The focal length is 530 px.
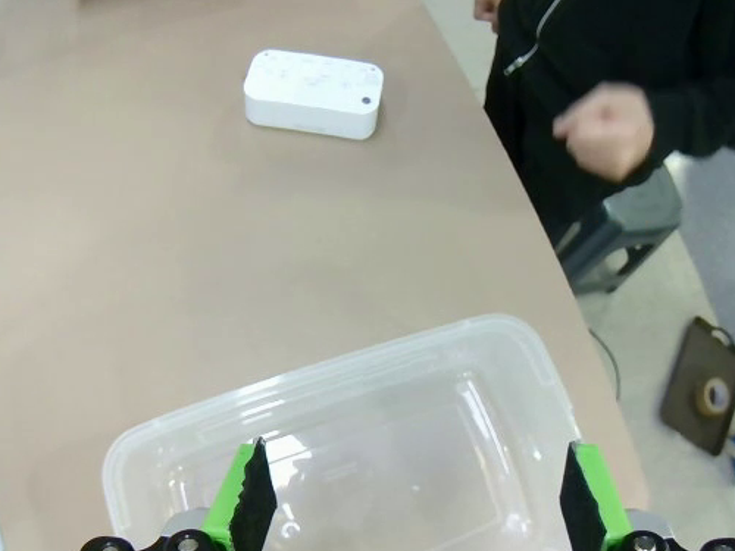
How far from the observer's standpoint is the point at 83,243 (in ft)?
1.558

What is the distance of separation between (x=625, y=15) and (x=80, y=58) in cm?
63.5

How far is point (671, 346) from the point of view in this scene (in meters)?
1.480

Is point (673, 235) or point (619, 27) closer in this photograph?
point (619, 27)

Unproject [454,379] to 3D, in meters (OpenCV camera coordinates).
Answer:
(0.078, 0.092, 0.464)

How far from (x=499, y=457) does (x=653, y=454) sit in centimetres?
121.5

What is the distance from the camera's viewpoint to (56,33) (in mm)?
574

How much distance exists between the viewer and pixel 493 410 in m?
0.456

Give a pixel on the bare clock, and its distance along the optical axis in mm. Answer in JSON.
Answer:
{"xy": [312, 93], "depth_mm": 504}

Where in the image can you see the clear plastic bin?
(356,466)

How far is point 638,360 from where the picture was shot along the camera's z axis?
4.755 ft

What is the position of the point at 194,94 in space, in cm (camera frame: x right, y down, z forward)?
(-19.1, -20.1, 54.8)

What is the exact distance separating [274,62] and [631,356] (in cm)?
137.0

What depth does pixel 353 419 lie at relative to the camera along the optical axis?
1.457ft

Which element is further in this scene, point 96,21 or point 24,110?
point 96,21

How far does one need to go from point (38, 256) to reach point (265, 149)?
0.257 meters

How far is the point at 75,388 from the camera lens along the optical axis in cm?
42.5

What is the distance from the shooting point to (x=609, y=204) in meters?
1.143

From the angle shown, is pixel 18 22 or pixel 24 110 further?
pixel 18 22
